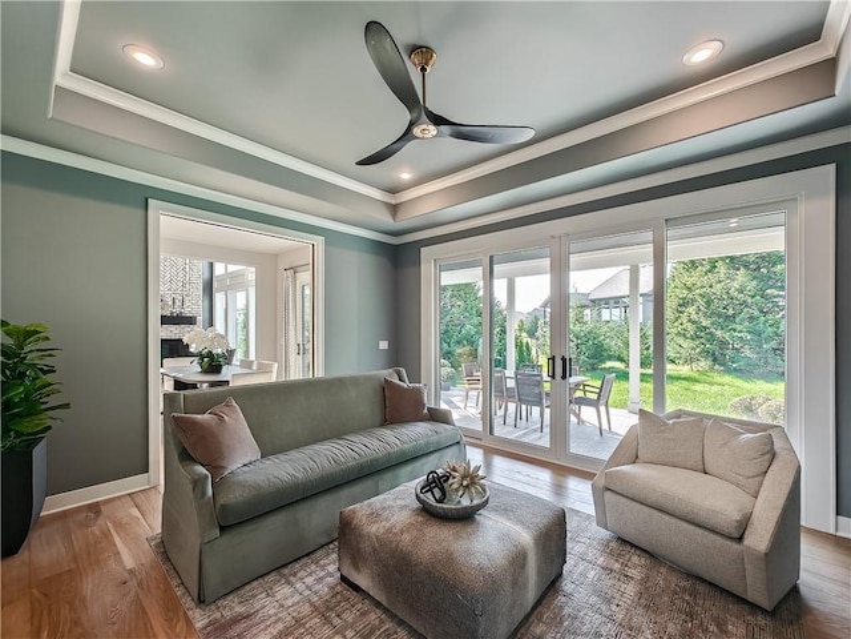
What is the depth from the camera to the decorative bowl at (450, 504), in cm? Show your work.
Opposite edges: (415, 495), (488, 503)
Real size across the line of sight ≈ 35.2 cm
Size in the image = √((488 - 415)² + (503 - 495)²) = 73 px
Focal length ≈ 370 px
Distance from the camera = focal length · real size / size in the image = 370 · 35.2 / 73 = 178.4 cm
